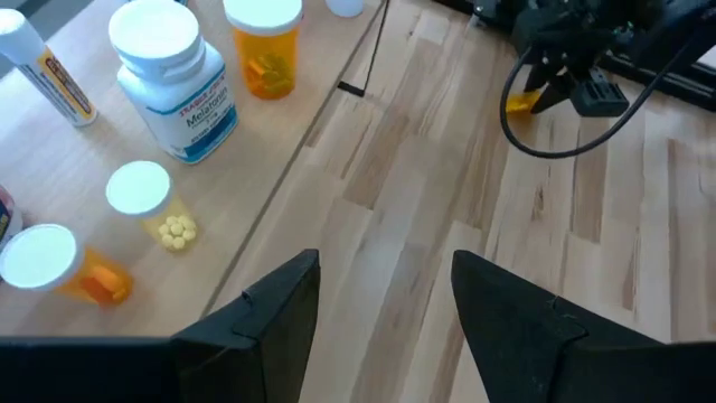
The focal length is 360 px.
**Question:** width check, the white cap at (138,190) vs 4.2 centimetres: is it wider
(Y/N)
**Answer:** N

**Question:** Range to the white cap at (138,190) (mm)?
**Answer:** 160 millimetres

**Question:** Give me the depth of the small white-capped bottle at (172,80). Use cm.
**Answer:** 17.6 centimetres

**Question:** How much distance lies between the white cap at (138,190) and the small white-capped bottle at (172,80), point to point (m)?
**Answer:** 0.057 metres

